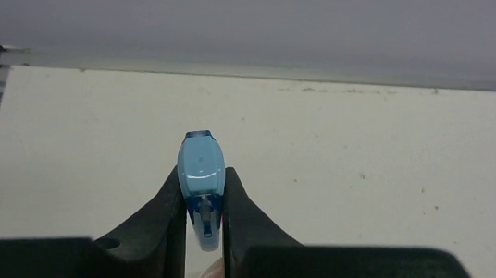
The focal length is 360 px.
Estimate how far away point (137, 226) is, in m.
0.087
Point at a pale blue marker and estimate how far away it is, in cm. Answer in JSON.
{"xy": [199, 172], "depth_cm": 11.1}
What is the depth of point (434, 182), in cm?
50.6
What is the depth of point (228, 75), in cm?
54.0
